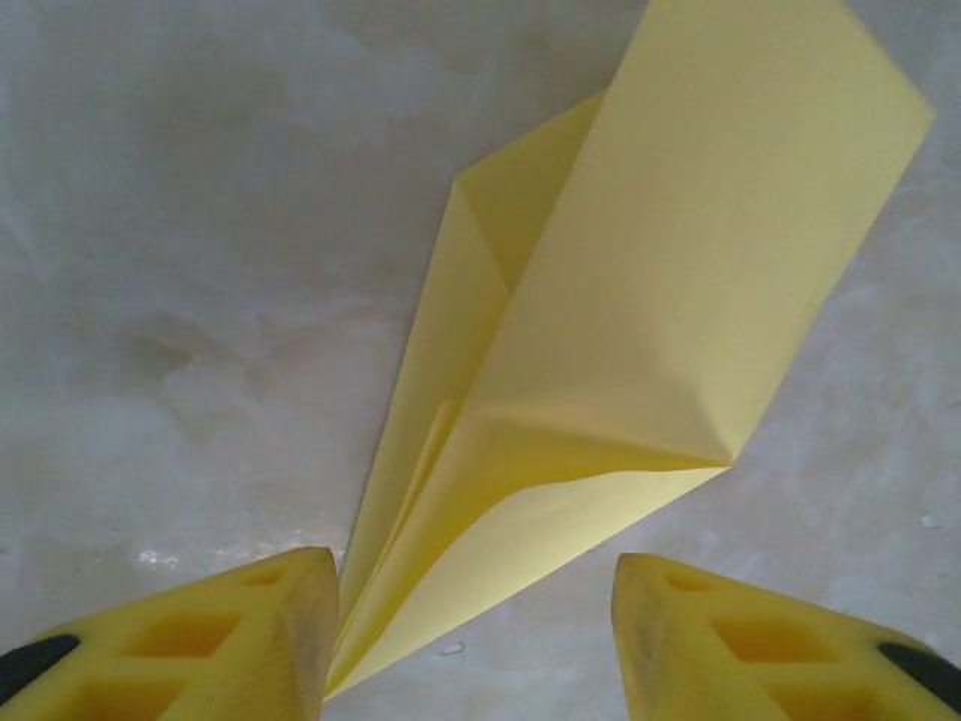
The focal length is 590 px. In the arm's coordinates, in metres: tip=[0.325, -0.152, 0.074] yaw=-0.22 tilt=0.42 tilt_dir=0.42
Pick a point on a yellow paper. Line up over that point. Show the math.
Yellow paper: at (638, 262)
Spot straight below the gripper: (399, 460)
Gap right in the picture ≈ 0.062 m
Gap up in the picture ≈ 0.048 m
Picture right, in the arm's axes = (cos(yaw), sin(yaw)) = (cos(-0.22), sin(-0.22)) = (0.976, -0.218)
Picture up, in the arm's axes = (-sin(yaw), cos(yaw)) = (0.218, 0.976)
Move = gap right * picture right + gap up * picture up = 0.062 * (0.976, -0.218) + 0.048 * (0.218, 0.976) = (0.071, 0.033) m
Target = tip + move = (0.325, -0.152) + (0.071, 0.033) = (0.396, -0.119) m
Distance to move = sqrt(0.071^2 + 0.033^2) = 0.078 m
Already lined up (within 0.02 m)? 0.078 >= 0.02, so no
